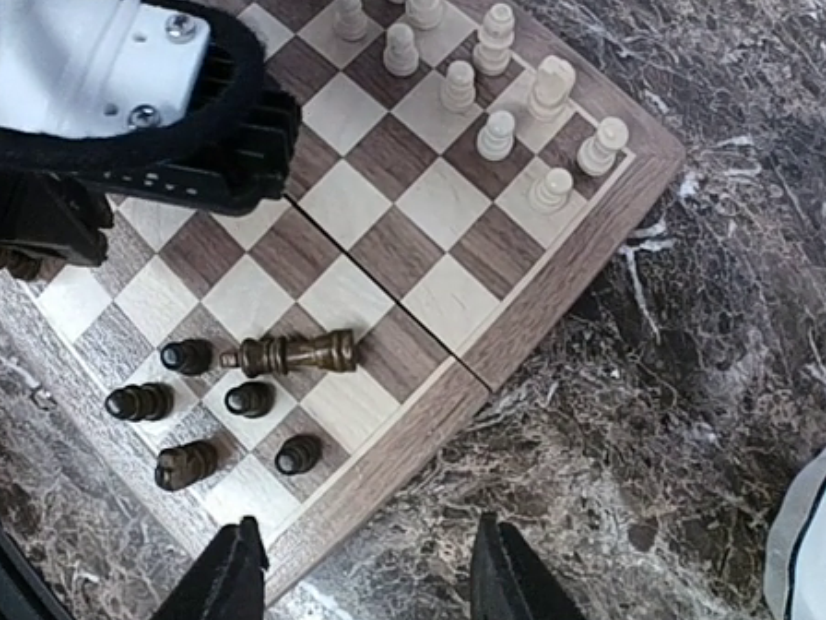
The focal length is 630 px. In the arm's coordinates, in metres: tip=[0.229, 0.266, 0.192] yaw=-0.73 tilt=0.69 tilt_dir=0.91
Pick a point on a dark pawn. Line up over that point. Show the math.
Dark pawn: at (247, 401)
Spot straight below the gripper: (390, 452)
Error right in the picture ≈ -0.055 m
Error up in the picture ≈ 0.021 m
Picture right, in the arm's axes = (cos(yaw), sin(yaw)) = (cos(-0.73), sin(-0.73)) = (0.745, -0.667)
Picture up, in the arm's axes = (-sin(yaw), cos(yaw)) = (0.667, 0.745)
Move = error right * picture right + error up * picture up = -0.055 * (0.745, -0.667) + 0.021 * (0.667, 0.745) = (-0.027, 0.052) m
Goal = tip + move = (0.229, 0.266) + (-0.027, 0.052) = (0.202, 0.318) m
Distance to move = sqrt((-0.027)^2 + 0.052^2) = 0.059 m
Lined up already (within 0.02 m)? 0.059 >= 0.02, so no
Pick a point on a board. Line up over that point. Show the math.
Board: at (408, 240)
Spot straight below the gripper: (390, 452)
Error right in the picture ≈ 0.009 m
Error up in the picture ≈ 0.087 m
Picture right, in the arm's axes = (cos(yaw), sin(yaw)) = (cos(-0.73), sin(-0.73)) = (0.745, -0.667)
Picture up, in the arm's axes = (-sin(yaw), cos(yaw)) = (0.667, 0.745)
Move = error right * picture right + error up * picture up = 0.009 * (0.745, -0.667) + 0.087 * (0.667, 0.745) = (0.065, 0.059) m
Goal = tip + move = (0.229, 0.266) + (0.065, 0.059) = (0.294, 0.325) m
Distance to move = sqrt(0.065^2 + 0.059^2) = 0.088 m
Lined up already (within 0.02 m)? 0.088 >= 0.02, so no
